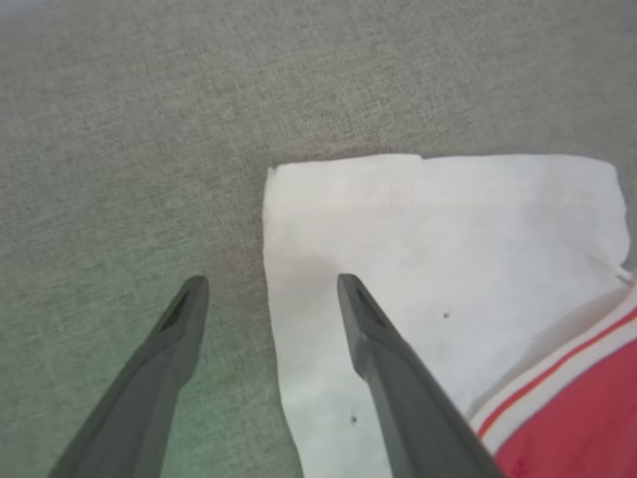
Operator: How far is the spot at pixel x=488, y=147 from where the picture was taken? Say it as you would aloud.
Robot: Seventeen centimetres.
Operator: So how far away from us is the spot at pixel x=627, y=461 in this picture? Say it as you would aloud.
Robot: Sixteen centimetres.
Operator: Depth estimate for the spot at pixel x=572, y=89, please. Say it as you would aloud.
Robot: Nineteen centimetres.
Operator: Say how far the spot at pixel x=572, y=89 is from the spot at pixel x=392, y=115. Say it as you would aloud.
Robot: Eleven centimetres.
